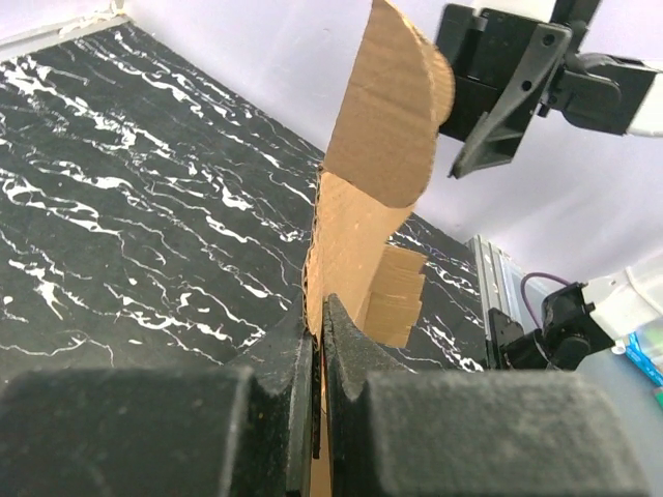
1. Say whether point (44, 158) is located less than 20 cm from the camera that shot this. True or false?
false
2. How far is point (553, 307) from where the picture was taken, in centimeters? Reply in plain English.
I'd estimate 53.4 cm.
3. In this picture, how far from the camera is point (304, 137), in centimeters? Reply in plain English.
The depth is 69.2 cm.
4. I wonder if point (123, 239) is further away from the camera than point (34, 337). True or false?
true
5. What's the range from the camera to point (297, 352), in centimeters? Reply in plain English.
It's about 8.8 cm away.
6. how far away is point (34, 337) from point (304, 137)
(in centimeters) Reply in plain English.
roughly 50.6 cm
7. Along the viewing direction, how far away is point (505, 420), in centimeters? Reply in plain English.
It's about 3.1 cm away.
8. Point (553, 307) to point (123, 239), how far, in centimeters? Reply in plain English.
Roughly 52.4 cm in a straight line.
